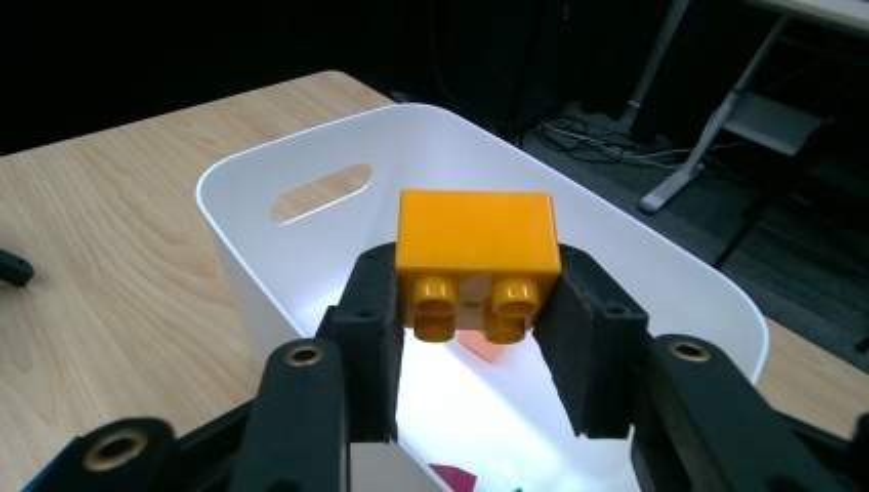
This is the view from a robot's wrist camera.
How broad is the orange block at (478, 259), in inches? 1.3 inches
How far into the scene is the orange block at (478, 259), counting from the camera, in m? 0.088 metres
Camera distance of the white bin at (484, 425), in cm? 30.5 centimetres
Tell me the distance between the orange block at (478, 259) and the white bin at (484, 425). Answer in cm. 24.9 centimetres
